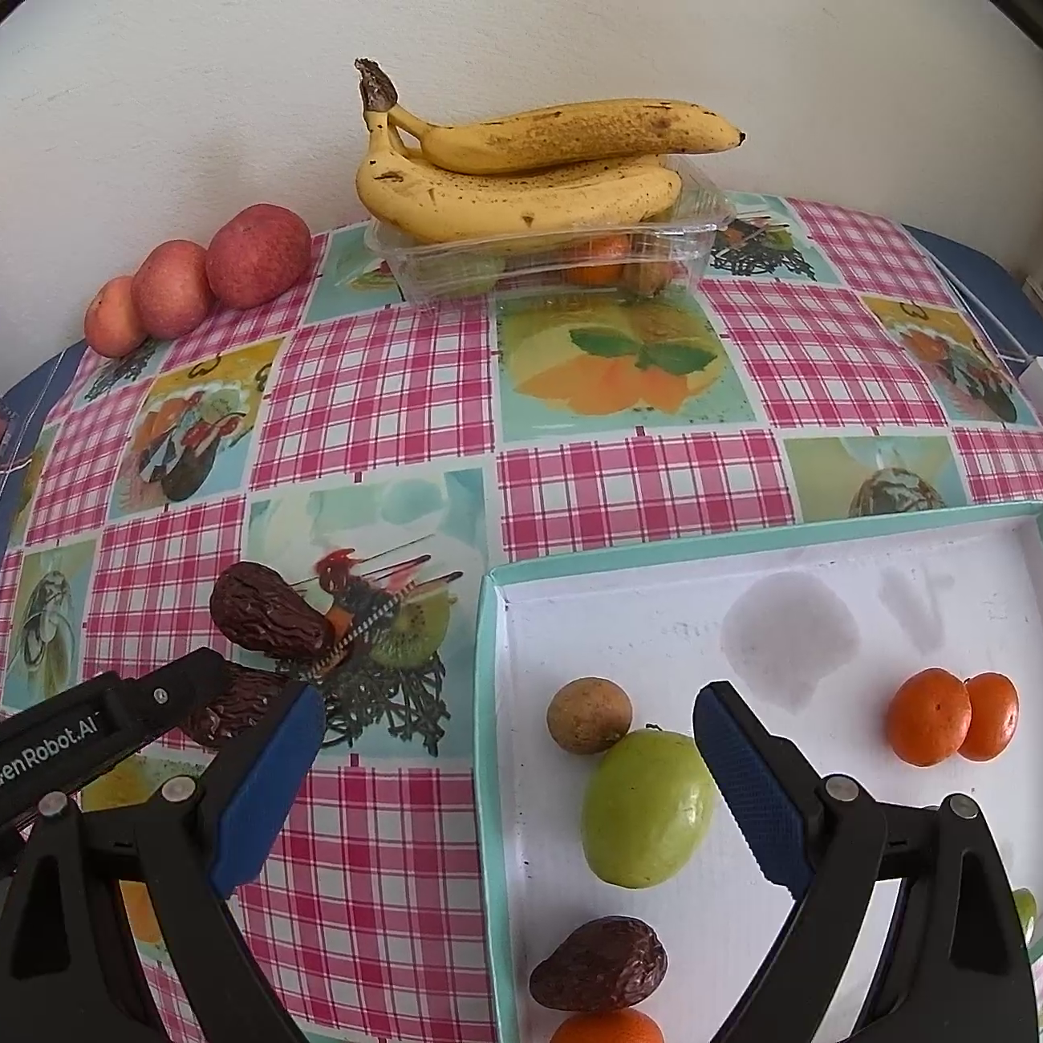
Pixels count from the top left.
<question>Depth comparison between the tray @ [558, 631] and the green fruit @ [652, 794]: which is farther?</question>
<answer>The tray.</answer>
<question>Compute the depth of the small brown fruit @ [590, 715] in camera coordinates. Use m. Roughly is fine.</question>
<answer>0.14 m.</answer>
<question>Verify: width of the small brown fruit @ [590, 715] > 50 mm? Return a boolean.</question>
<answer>False</answer>
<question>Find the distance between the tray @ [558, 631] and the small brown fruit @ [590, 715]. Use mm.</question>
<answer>39 mm.</answer>
